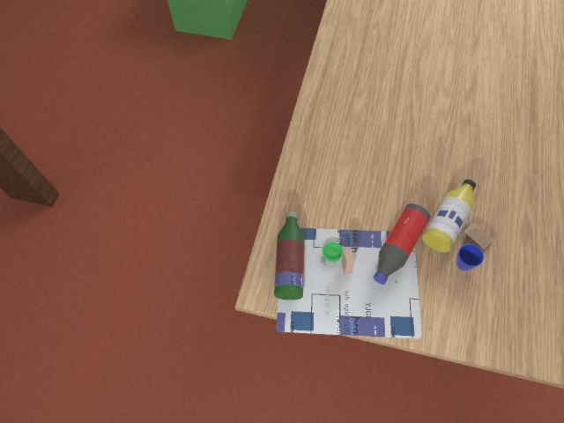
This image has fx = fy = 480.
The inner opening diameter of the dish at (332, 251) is 4.2 centimeters.
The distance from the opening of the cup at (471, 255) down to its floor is 4.5 centimeters.
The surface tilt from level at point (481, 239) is 1 deg.
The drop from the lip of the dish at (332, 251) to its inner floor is 0.9 centimeters.
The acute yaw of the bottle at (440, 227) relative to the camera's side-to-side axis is 56 deg.
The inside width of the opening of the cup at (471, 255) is 5.1 centimeters.
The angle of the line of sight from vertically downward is 28 deg.
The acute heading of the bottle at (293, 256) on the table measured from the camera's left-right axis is 88 deg.
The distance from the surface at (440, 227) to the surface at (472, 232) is 10.5 centimeters.
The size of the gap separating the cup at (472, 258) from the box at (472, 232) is 3.0 centimeters.
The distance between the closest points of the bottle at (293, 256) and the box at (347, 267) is 8.8 centimeters.
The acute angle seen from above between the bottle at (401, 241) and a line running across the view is 57 deg.
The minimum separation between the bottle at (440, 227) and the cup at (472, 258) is 1.7 centimeters.
